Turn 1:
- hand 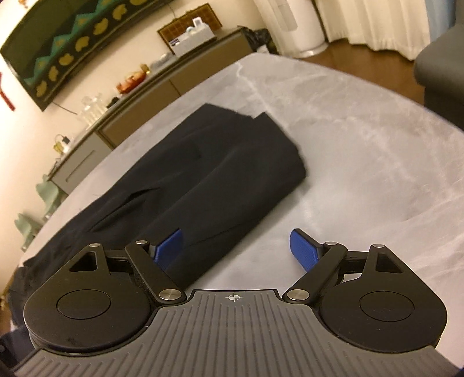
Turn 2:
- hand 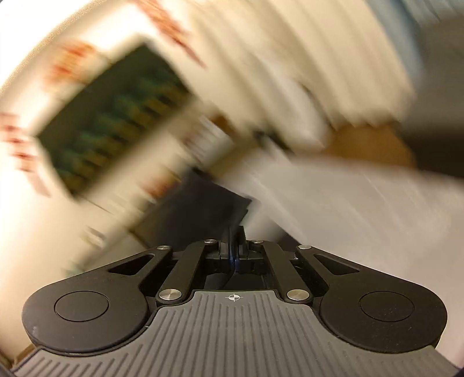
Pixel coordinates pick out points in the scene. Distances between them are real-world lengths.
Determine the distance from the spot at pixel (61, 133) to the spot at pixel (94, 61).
619 millimetres
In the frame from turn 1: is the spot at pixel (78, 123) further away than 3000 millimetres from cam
no
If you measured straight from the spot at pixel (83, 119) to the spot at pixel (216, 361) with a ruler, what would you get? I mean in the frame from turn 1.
1721 millimetres
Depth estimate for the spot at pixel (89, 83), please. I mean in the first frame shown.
1122 millimetres
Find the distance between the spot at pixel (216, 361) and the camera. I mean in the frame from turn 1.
38 millimetres
